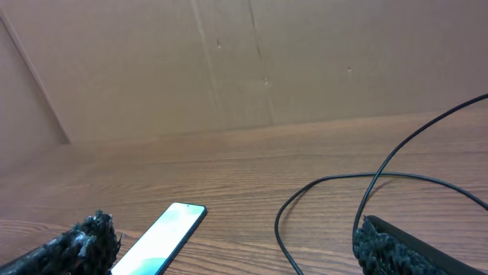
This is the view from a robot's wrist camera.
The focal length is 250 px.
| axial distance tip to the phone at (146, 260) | 16.2 cm |
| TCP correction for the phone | 13.0 cm left, then 22.0 cm down |
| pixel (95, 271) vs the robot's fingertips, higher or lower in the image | lower |
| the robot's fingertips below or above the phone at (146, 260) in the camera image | above |
